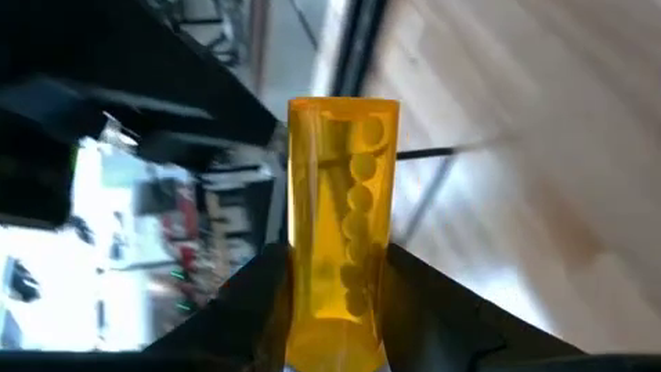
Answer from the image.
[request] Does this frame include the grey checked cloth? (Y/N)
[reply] N.
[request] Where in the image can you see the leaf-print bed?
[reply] The camera can't see the leaf-print bed from here.
